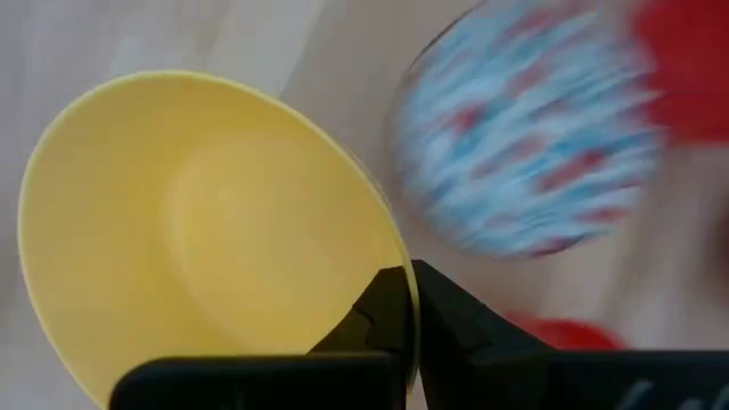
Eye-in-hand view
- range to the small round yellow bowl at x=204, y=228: 13.6 cm
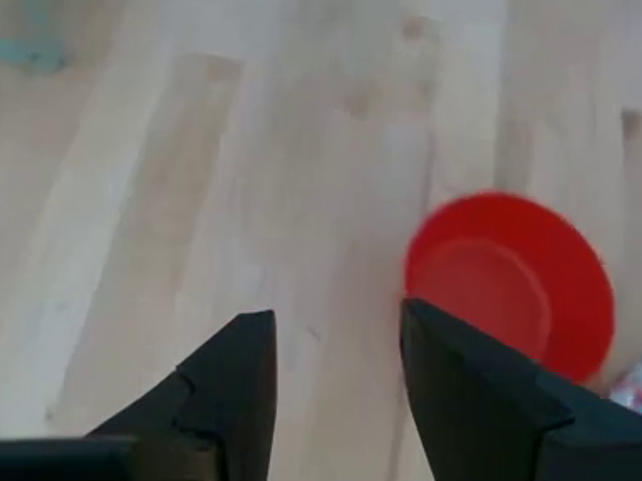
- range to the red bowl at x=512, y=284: 35.0 cm
